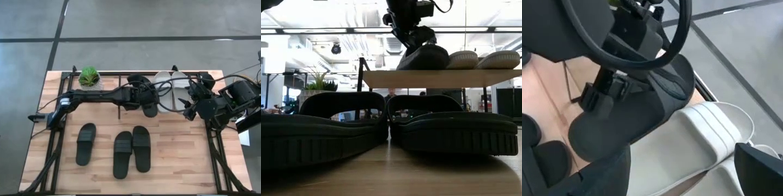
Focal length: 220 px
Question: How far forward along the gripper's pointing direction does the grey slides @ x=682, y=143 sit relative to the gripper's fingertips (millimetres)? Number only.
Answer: 211

